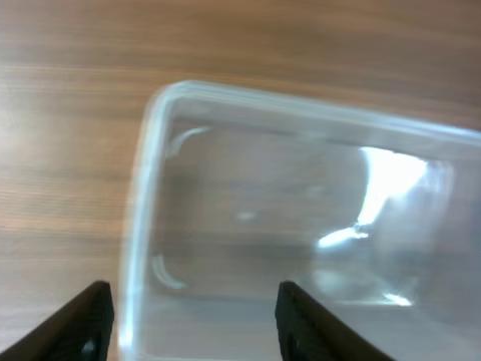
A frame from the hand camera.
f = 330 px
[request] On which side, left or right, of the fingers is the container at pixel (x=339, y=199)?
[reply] It's right for the container at pixel (x=339, y=199).
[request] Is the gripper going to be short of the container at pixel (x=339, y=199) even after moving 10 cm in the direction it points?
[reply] yes
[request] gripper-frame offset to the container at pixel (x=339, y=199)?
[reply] You'd move 13.8 cm right, 8.2 cm down and 20.5 cm forward.
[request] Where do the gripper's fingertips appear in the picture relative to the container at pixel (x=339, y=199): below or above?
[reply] The gripper's fingertips appear below the container at pixel (x=339, y=199) in the picture.
